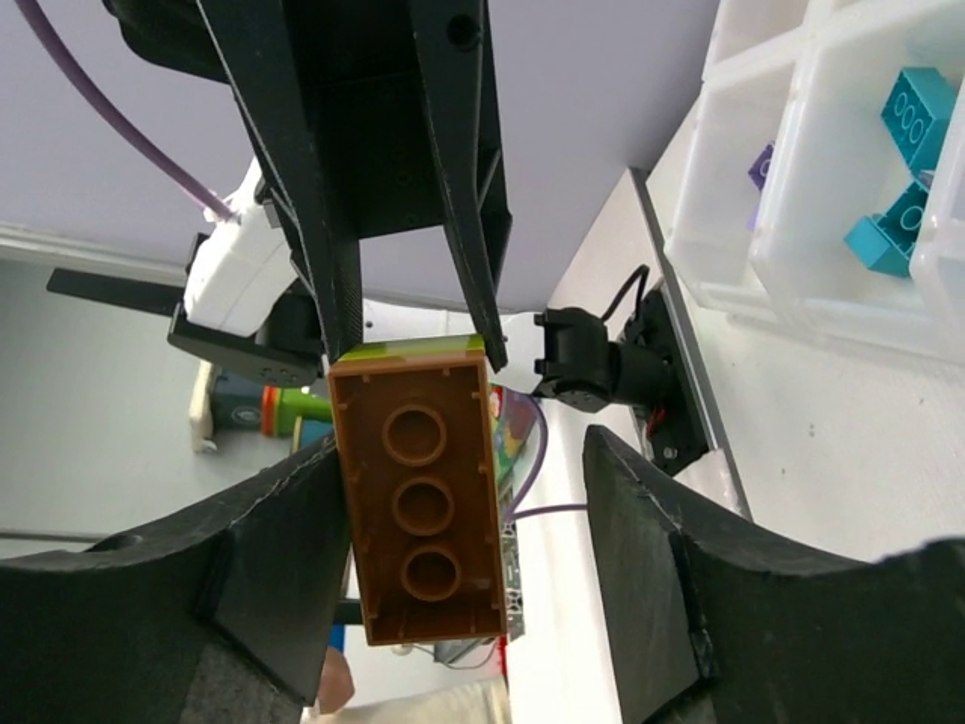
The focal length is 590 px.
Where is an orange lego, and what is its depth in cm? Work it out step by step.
Location: (410, 400)
Edge pixels: (347, 497), (494, 485)
Apparent size = √((494 − 347)² + (497 − 485)²) = 147 px
Actual size ≈ 3.2 cm
Distance from the camera = focal length × actual size / apparent size = 590 × 3.2 / 147 = 12.8 cm
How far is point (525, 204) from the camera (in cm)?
80.2
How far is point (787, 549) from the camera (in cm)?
7.3
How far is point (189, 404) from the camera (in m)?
2.639
